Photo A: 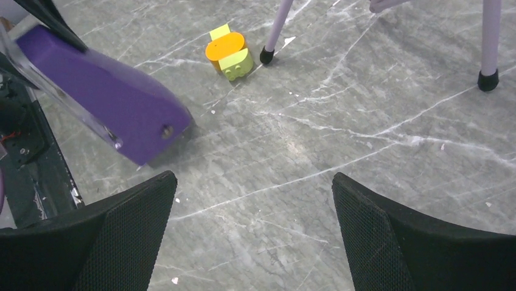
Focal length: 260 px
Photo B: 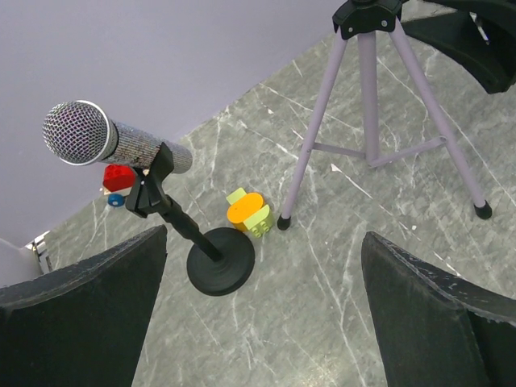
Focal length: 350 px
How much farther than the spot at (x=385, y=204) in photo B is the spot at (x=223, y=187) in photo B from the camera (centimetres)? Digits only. 11.1
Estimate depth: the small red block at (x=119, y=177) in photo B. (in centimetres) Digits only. 63.7
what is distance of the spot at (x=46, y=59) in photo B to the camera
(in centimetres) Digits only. 54.0
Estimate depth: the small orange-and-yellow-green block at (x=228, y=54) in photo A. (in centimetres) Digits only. 39.3
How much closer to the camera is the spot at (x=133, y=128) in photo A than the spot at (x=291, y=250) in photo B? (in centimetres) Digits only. 19.8
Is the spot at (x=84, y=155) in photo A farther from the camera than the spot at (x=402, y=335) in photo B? yes
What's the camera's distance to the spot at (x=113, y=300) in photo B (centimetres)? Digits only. 10.3
